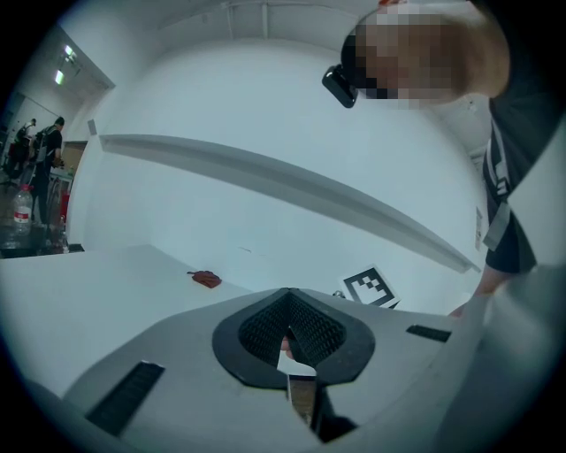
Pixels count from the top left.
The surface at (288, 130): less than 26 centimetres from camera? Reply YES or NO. NO.
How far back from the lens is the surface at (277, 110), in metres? Around 0.583 metres.
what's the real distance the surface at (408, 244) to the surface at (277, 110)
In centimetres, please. Around 123.3 centimetres.
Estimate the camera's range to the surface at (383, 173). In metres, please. Around 0.585 metres.
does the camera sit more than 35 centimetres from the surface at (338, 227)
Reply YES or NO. YES.
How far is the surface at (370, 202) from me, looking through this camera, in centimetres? Around 65.6 centimetres.
